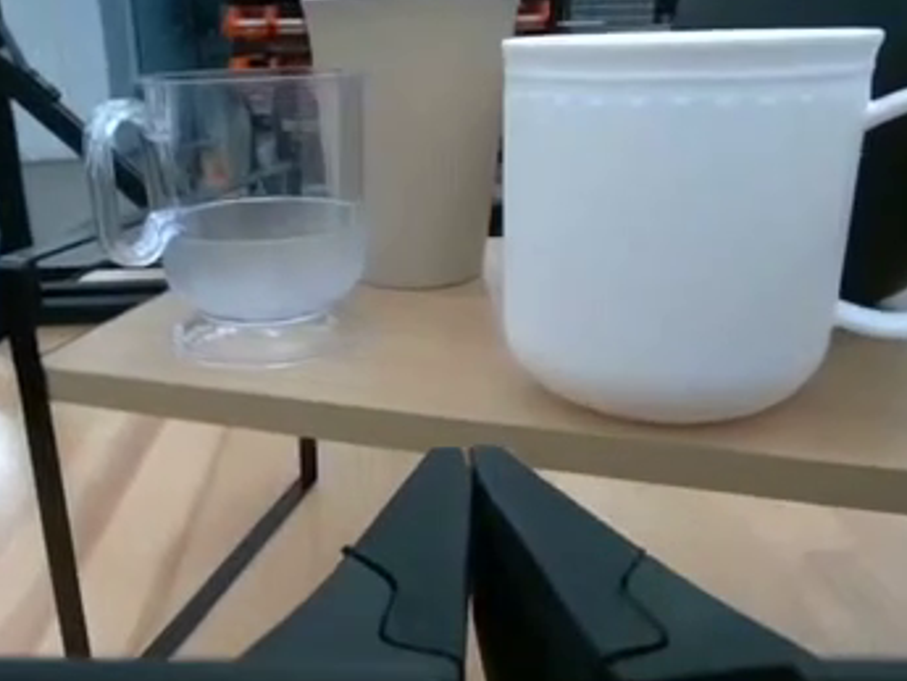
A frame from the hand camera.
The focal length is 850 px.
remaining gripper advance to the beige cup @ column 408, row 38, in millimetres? Approximately 208 millimetres
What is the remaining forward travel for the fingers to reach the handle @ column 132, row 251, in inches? Approximately 5.3 inches
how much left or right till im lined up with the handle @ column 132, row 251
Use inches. Left 3.2 inches
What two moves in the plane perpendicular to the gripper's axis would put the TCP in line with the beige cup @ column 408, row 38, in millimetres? Left 2 millimetres, then up 48 millimetres
